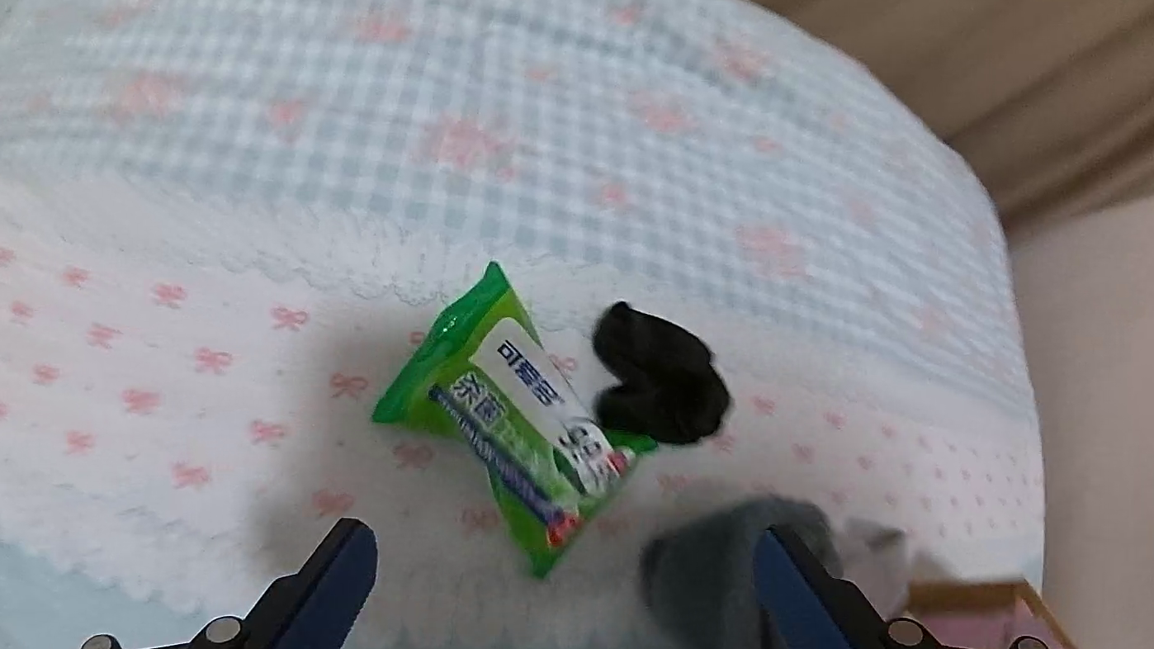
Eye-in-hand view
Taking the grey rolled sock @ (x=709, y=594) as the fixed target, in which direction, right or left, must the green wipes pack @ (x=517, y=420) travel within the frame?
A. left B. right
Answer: B. right
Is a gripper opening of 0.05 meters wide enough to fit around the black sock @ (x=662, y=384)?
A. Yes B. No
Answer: B. No
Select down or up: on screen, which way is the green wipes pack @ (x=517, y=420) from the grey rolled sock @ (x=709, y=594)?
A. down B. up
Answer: B. up
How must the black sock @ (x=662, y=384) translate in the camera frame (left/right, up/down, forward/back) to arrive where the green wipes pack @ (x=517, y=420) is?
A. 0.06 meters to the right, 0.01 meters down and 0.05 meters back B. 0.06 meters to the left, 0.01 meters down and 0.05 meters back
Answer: B. 0.06 meters to the left, 0.01 meters down and 0.05 meters back
